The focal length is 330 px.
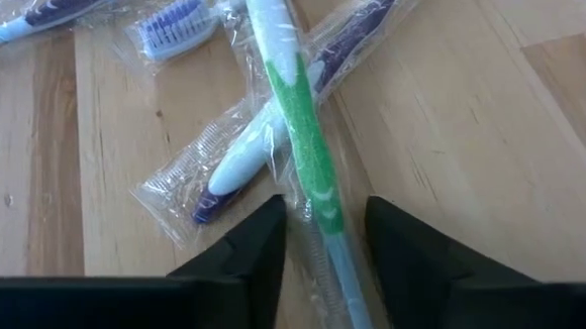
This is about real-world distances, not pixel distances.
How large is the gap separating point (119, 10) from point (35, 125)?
0.059 m

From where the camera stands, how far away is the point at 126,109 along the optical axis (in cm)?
12.2

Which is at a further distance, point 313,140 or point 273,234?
point 313,140

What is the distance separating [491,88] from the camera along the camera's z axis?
0.417 ft

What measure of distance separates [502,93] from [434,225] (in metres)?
0.063

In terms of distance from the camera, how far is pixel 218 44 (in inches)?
5.18

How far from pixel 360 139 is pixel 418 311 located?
0.208 ft

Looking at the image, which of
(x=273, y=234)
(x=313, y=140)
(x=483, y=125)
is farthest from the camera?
(x=483, y=125)

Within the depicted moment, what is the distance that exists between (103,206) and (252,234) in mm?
62

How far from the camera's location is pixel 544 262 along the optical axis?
0.338 ft

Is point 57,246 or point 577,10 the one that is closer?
point 57,246

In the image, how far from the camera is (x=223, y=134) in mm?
116

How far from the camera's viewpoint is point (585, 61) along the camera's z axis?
13.3 cm

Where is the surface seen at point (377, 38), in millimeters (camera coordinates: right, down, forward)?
(35, -52, 132)

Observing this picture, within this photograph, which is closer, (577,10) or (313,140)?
(313,140)

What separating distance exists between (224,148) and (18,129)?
7.7cm

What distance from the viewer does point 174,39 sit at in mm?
125

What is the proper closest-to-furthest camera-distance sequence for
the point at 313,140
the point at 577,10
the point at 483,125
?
the point at 313,140 → the point at 483,125 → the point at 577,10

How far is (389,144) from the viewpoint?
0.118 meters

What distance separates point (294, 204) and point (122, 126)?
6.9 cm

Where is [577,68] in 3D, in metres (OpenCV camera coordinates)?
(0.117, -0.040, 0.131)

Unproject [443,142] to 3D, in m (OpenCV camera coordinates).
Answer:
(0.055, -0.008, 0.118)

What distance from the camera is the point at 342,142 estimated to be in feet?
0.386
